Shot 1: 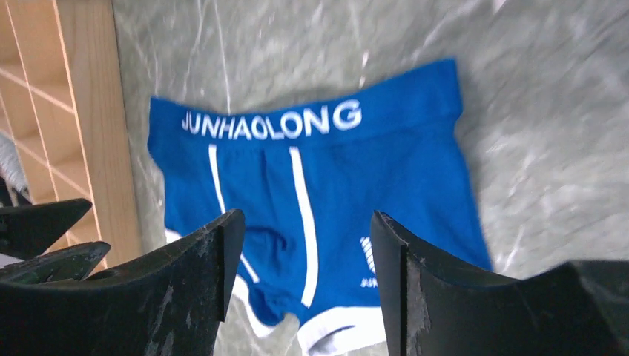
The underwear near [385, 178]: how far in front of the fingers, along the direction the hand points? about 5.3 centimeters
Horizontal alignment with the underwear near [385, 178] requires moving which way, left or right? right
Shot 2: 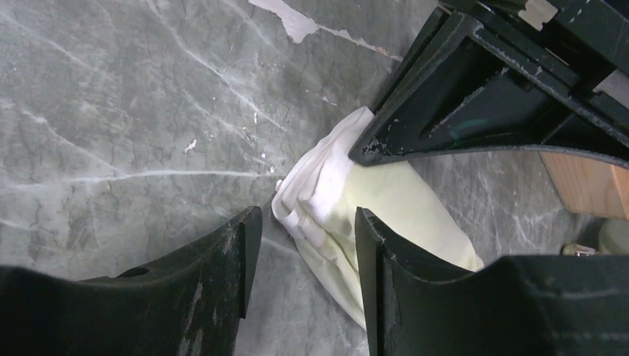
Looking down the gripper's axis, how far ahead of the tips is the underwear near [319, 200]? about 0.8 centimeters
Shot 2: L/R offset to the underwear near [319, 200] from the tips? right by 0.5 centimeters
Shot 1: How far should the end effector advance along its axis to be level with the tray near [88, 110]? about 19.4 centimeters
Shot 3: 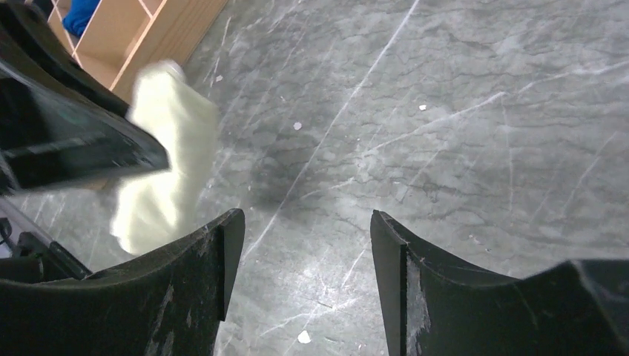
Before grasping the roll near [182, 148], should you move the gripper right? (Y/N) N
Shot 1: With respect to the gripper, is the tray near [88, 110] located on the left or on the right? left
